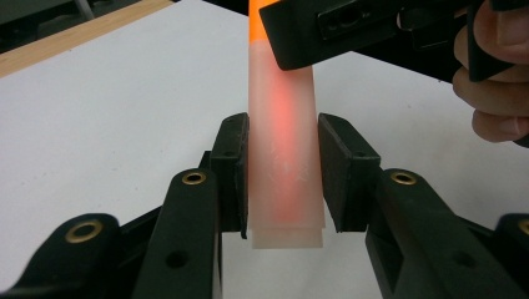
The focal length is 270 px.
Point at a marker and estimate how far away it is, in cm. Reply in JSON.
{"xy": [285, 193], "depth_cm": 9.3}
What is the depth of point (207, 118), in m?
0.247
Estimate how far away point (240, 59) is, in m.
0.309
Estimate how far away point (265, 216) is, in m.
0.092
